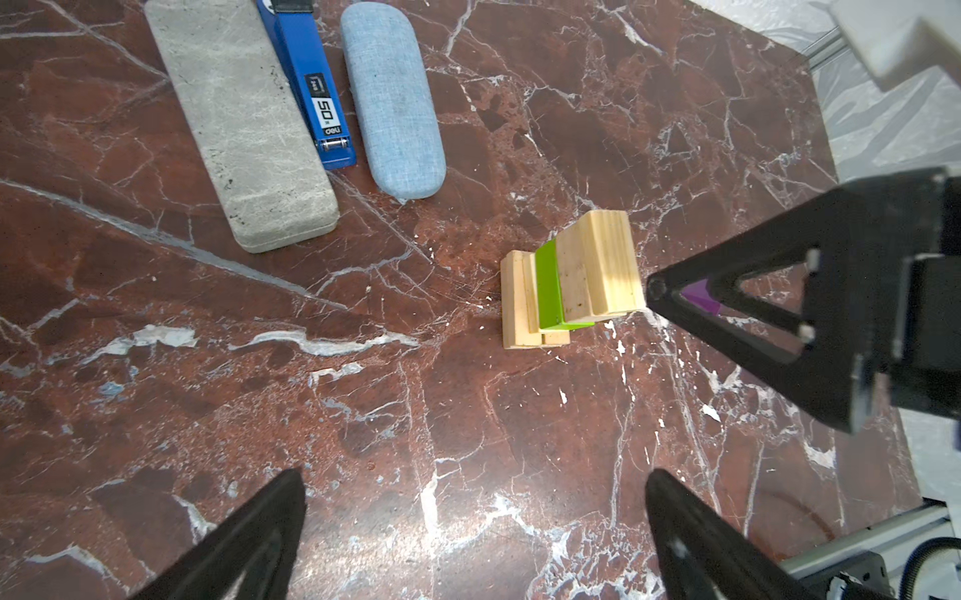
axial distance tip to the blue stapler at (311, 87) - 214 mm
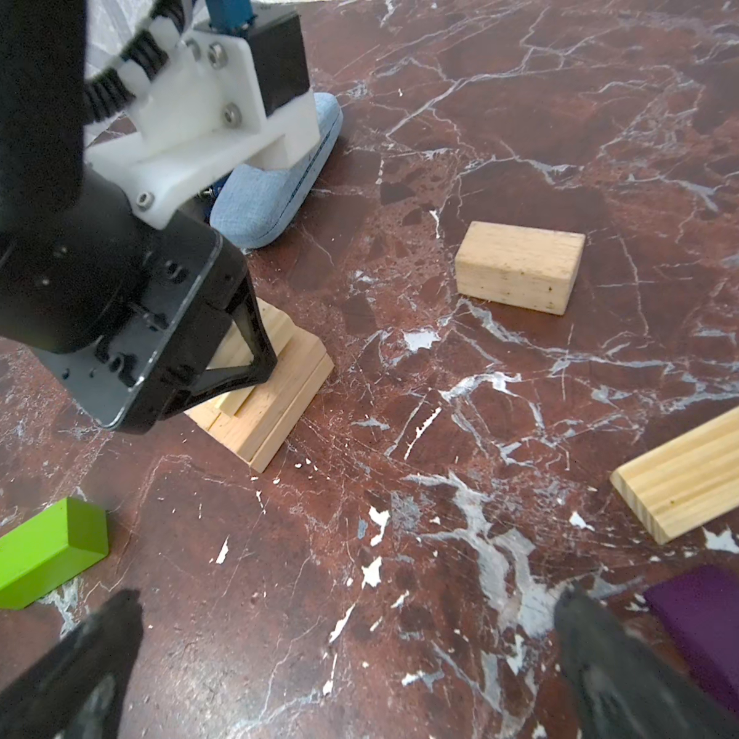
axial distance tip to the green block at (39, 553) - 100 mm
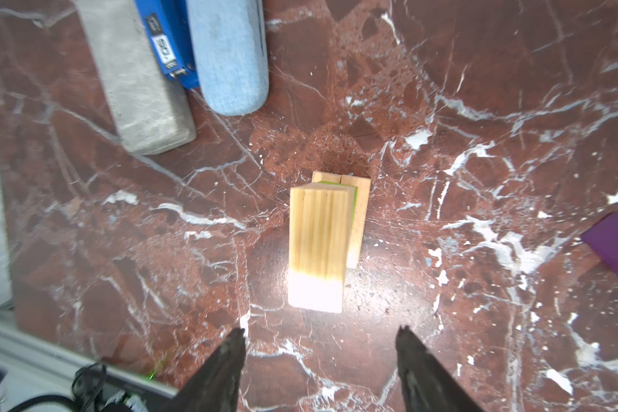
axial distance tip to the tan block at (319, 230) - 39 mm
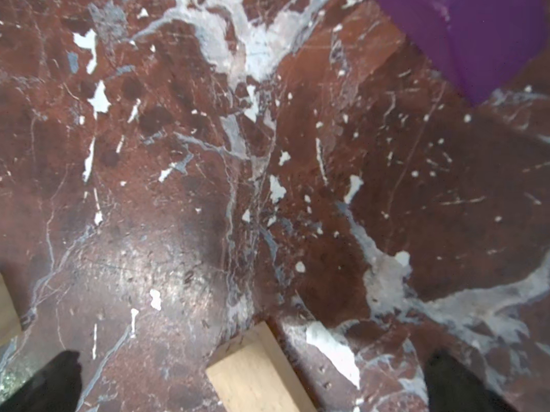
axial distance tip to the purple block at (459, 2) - 39 mm
